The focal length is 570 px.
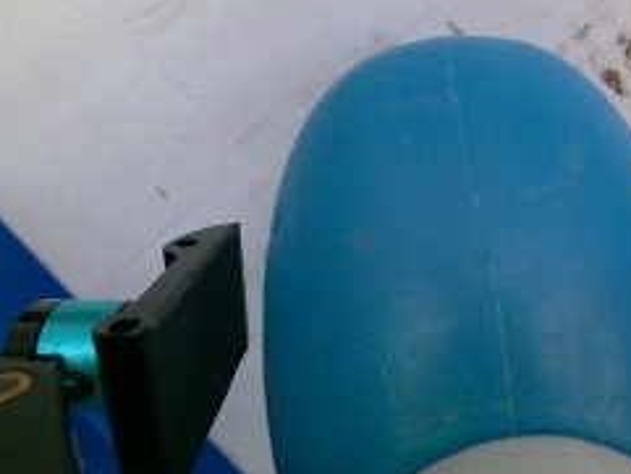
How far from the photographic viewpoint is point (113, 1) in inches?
8.29

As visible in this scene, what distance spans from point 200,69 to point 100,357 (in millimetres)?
157

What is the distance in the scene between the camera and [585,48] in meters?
0.195

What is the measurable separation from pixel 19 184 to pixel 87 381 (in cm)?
17.7

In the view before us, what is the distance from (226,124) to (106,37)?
5.1 cm

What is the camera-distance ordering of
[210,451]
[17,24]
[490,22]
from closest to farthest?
1. [490,22]
2. [17,24]
3. [210,451]

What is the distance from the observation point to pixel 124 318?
0.080 metres

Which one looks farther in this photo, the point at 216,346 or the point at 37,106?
the point at 37,106

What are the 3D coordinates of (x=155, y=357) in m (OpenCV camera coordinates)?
(-0.021, 0.016, 0.077)

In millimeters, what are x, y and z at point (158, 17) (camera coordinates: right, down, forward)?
(-55, -78, 210)

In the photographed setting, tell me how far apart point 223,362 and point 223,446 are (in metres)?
0.172

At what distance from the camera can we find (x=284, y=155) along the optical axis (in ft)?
0.719

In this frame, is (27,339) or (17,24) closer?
(27,339)

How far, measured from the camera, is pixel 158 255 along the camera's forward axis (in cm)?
23.6

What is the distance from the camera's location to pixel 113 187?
230 millimetres

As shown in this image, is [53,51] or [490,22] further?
[53,51]

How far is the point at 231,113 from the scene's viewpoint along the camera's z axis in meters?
0.217

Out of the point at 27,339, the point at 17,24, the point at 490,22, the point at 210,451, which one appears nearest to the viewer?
the point at 27,339

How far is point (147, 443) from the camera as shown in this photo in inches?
3.13

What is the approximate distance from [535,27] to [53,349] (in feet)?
0.603

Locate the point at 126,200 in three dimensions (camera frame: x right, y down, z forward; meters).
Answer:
(-0.072, -0.014, 0.231)

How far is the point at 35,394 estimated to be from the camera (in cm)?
6.7

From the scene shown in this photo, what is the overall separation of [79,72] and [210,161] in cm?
5.5
